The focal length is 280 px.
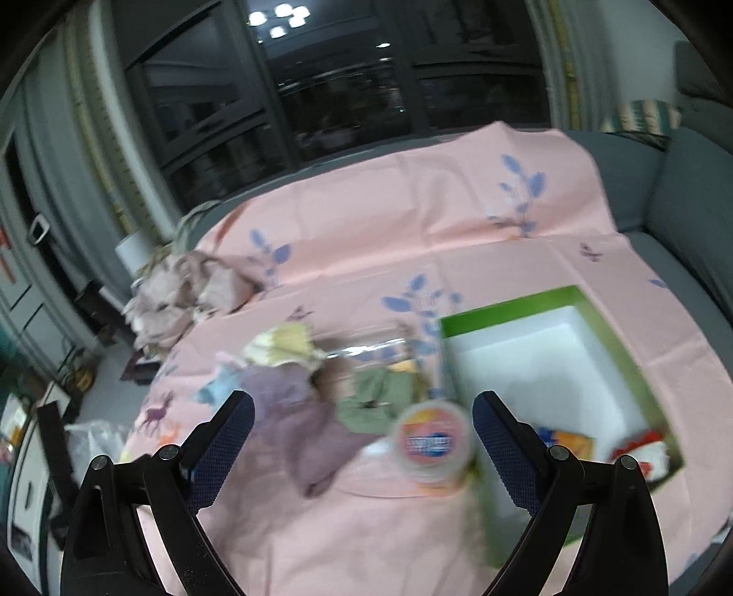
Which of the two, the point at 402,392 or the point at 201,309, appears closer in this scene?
the point at 402,392

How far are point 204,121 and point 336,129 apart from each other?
598 millimetres

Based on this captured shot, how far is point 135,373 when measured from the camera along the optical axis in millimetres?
1139

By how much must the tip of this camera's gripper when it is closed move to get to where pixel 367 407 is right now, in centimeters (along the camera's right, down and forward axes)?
(0.2, 6.9, 17.6)

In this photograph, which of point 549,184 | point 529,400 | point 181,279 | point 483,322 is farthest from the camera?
point 181,279

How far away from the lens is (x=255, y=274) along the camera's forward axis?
0.647 m

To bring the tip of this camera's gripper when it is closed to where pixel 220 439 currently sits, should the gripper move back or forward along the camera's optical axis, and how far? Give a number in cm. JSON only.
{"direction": "back", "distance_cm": 5.1}

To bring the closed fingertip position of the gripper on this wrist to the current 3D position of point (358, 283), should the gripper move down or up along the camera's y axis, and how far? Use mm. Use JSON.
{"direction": "up", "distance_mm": 95}

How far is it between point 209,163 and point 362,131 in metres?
0.711

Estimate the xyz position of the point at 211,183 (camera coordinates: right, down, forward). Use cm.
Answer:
(-72.9, -62.3, 110.6)

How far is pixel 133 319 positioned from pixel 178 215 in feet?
2.890

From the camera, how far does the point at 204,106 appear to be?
0.830 meters

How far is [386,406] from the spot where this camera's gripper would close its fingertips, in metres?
0.173

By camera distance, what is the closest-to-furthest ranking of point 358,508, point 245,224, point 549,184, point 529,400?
1. point 358,508
2. point 529,400
3. point 549,184
4. point 245,224

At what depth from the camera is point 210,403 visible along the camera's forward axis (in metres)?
0.351

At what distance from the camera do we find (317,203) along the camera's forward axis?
22.40 inches

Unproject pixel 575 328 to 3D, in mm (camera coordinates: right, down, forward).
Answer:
(286, 21, 305)

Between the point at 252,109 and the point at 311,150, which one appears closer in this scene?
the point at 252,109

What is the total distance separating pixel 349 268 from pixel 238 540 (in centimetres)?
54.1

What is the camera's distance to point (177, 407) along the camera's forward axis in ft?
1.364

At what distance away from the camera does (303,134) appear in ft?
3.337

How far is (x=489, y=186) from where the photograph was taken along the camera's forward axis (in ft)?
1.622

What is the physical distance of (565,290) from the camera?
0.290m

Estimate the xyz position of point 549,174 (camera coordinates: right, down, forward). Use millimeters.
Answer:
(388, -291, 449)

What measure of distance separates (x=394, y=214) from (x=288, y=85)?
87.7 centimetres

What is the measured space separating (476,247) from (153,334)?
73.3 centimetres

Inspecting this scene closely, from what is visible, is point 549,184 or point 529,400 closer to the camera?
point 529,400
